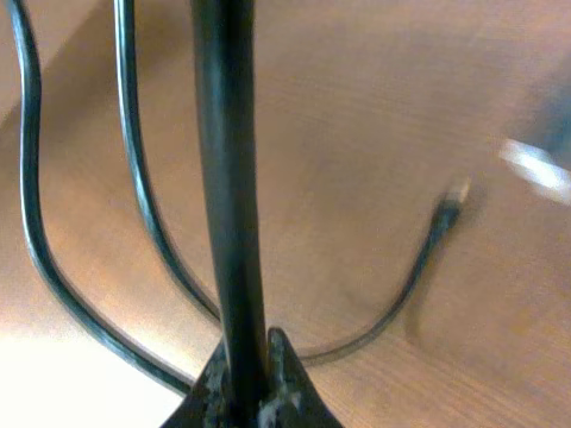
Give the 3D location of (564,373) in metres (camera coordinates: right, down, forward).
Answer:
(0.139, 0.080, 0.204)

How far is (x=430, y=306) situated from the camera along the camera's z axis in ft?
0.793

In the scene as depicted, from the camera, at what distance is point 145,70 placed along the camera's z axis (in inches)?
20.18

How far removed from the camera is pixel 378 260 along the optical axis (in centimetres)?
26.7

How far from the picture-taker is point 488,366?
8.54 inches

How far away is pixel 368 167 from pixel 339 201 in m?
0.035

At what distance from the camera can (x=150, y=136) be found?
439mm

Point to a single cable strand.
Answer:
(226,178)

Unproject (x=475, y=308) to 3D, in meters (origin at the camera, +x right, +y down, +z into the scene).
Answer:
(0.109, 0.055, 0.232)

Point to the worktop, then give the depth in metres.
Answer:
[377, 107], 0.326 metres

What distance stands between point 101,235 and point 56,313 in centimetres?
8.8

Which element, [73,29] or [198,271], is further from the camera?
[73,29]

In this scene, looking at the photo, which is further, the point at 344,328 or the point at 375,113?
the point at 375,113

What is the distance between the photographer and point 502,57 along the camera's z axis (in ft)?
0.988

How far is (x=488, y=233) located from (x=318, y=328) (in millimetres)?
123

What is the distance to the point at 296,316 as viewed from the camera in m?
0.271

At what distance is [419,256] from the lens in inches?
10.16

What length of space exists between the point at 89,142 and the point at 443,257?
0.446m

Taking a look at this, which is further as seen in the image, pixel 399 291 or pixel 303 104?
pixel 303 104
